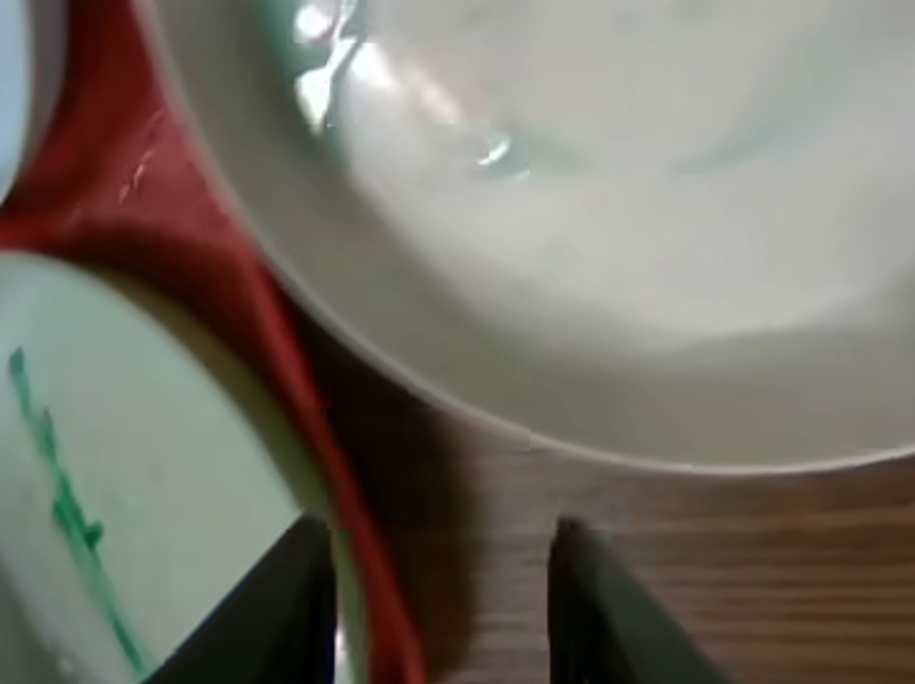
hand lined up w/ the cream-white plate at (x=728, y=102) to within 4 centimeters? No.
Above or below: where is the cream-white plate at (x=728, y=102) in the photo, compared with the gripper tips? Above.
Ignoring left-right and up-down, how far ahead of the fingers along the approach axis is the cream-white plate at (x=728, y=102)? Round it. ~6 centimeters.
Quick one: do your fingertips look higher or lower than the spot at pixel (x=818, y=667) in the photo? Higher.
